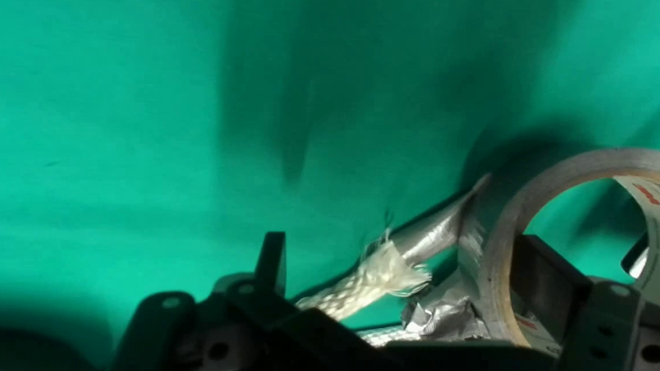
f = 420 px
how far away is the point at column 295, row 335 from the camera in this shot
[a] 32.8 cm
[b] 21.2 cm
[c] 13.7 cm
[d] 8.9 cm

d

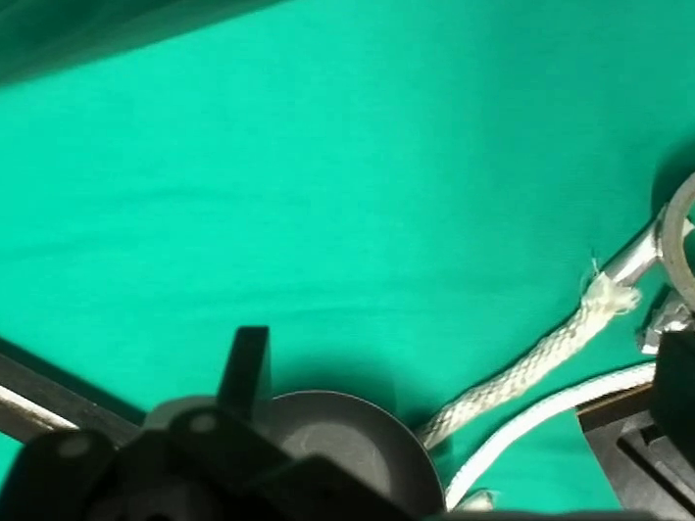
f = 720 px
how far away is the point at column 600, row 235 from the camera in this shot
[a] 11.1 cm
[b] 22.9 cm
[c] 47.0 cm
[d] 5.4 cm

c

